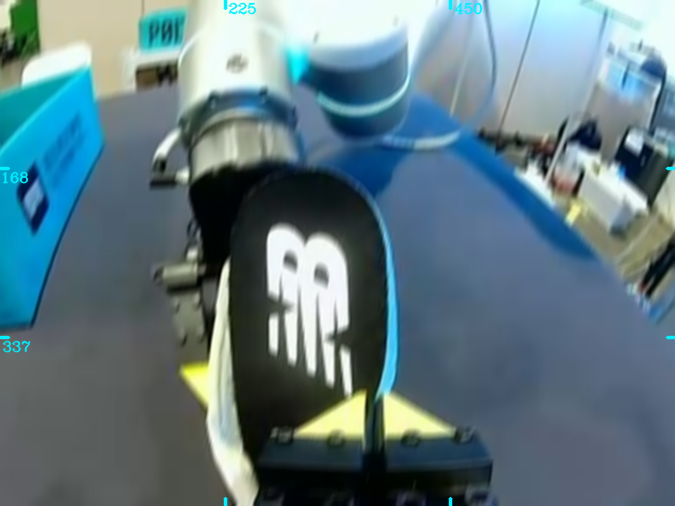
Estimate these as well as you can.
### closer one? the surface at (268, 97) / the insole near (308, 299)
insole near (308, 299)

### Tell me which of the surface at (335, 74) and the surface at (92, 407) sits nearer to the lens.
surface at (92, 407)

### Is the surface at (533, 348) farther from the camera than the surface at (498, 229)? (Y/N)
N

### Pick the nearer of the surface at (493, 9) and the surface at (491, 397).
surface at (491, 397)

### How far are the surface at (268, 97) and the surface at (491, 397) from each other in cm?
27.7

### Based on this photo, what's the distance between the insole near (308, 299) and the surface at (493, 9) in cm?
238.3

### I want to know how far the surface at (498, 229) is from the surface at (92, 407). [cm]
45.1

